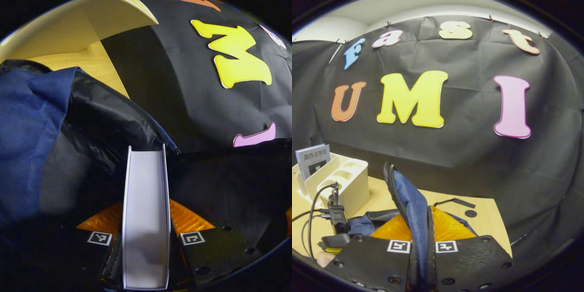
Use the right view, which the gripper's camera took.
Of the cream bookshelf at (346, 184) and the point at (431, 152), the shallower in depth is the cream bookshelf at (346, 184).
Seen from the camera, the point at (362, 201) lies at a depth of 41.3 cm.
The camera sees the black strap at (466, 204) at a depth of 55.1 cm.
